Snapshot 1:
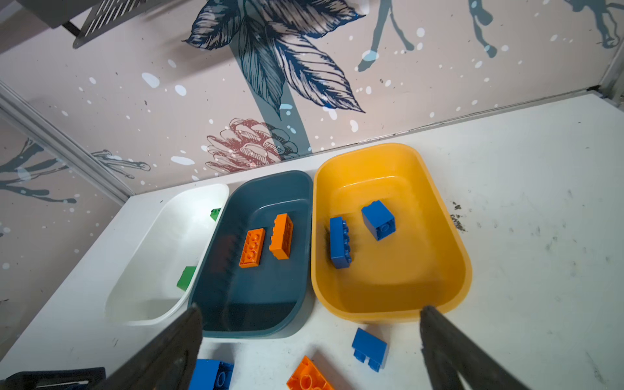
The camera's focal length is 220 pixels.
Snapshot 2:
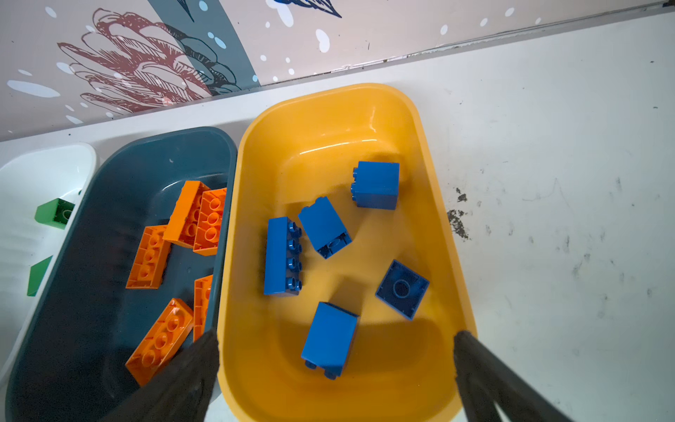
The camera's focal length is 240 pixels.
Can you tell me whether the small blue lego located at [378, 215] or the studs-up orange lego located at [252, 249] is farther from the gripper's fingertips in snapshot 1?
the studs-up orange lego
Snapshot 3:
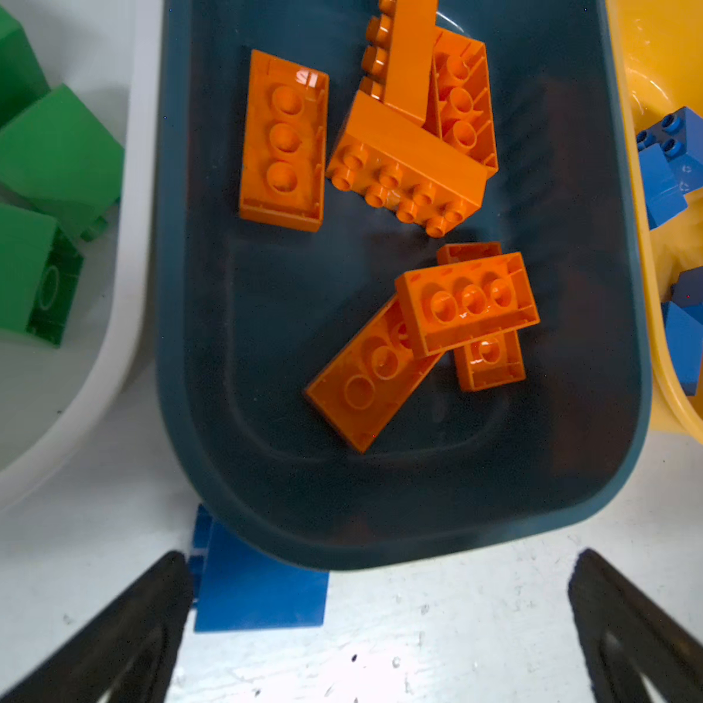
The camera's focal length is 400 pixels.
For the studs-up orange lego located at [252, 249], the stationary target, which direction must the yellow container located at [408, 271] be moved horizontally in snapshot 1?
left
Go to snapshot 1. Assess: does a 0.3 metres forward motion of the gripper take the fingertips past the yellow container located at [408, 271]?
yes
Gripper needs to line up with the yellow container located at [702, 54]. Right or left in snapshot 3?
right
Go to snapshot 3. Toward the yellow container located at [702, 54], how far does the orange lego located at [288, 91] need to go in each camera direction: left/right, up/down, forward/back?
0.25 metres to the right / 0.08 metres up / 0.09 metres forward
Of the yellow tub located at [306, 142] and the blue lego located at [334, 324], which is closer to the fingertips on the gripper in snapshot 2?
the blue lego
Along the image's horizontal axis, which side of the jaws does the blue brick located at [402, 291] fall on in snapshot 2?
right
